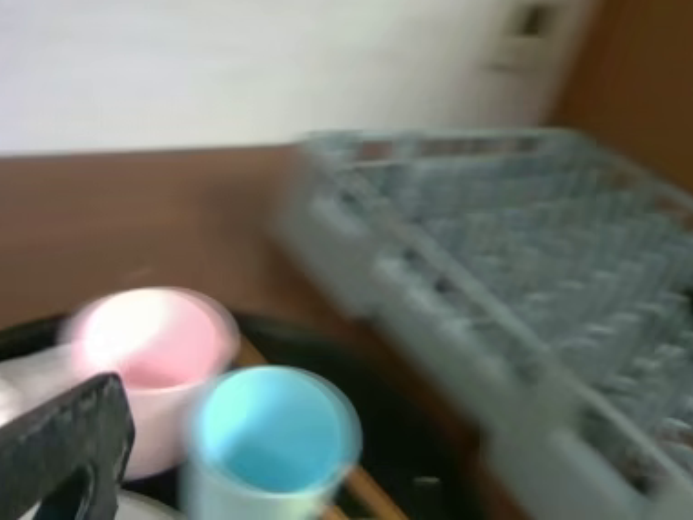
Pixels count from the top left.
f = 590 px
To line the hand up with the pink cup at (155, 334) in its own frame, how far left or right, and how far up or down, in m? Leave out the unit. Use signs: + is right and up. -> [-0.154, -0.151]
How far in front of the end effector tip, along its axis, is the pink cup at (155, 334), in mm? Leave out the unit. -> 199
